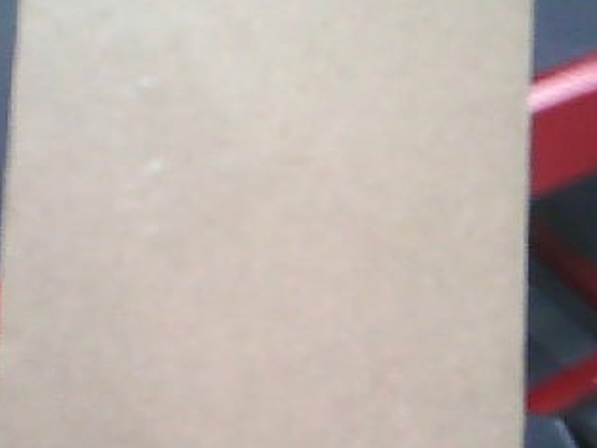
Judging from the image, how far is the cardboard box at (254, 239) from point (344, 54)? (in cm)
2 cm
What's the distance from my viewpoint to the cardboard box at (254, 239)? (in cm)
8 cm
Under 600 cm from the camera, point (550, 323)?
yep
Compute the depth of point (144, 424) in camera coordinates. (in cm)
8 cm
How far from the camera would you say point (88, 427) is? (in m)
0.08 m
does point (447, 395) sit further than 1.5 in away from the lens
yep
